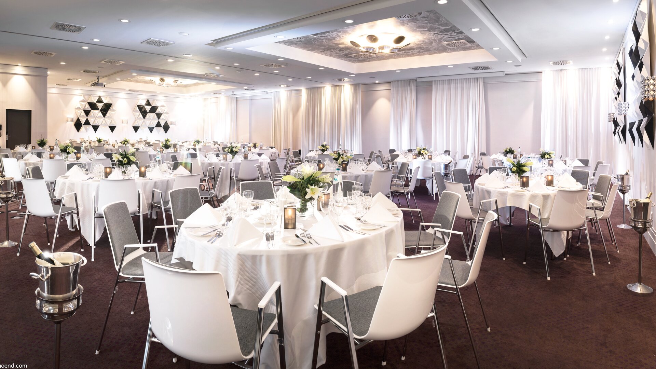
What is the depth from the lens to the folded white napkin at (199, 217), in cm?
293.2
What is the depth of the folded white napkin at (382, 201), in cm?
344.9
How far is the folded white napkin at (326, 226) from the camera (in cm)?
259.4
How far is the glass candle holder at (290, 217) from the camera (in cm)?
282.8
